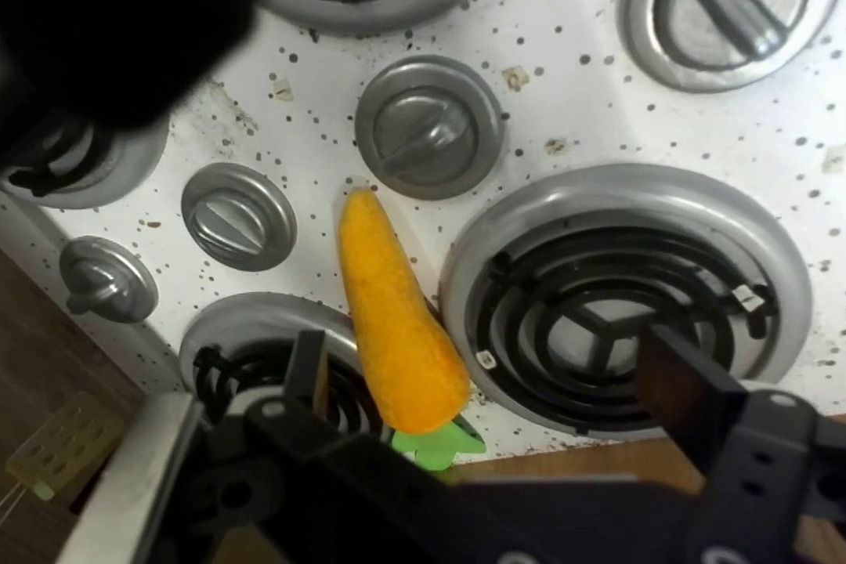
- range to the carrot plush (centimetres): 23.5
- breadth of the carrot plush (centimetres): 3.3
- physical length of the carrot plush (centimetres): 9.7
